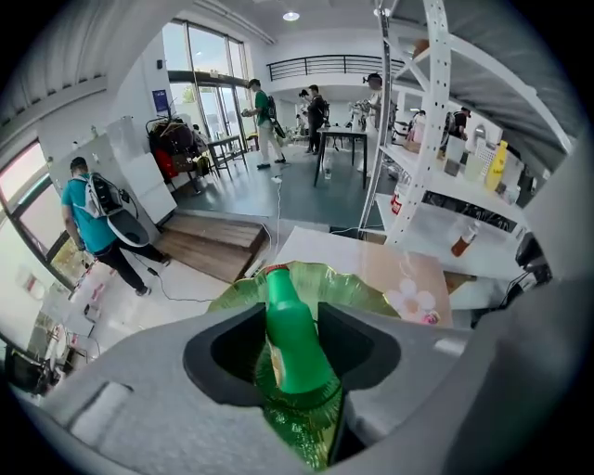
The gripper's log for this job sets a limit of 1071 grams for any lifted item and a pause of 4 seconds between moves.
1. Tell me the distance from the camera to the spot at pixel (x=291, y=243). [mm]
The depth is 529 mm.
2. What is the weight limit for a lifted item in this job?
The limit for a lifted item is 1071 grams.
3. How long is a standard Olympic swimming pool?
A standard Olympic swimming pool is 50 metres long.
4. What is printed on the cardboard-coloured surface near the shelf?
A pale flower
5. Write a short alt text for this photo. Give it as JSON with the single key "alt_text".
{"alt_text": "Wide-angle gripper view of a green bottle between dark jaws, with people and shelves in a large room behind"}
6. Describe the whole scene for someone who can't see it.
A gripper camera looks out over a bright, open indoor workspace with tall windows and a railed upper level. A green bottle sits between the dark jaws, with a green ribbed dish behind it. Several people stand around the room, and a white metal shelf holding assorted items is on the right.
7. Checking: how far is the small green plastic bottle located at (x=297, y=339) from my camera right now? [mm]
The small green plastic bottle located at (x=297, y=339) sits about 83 mm away.
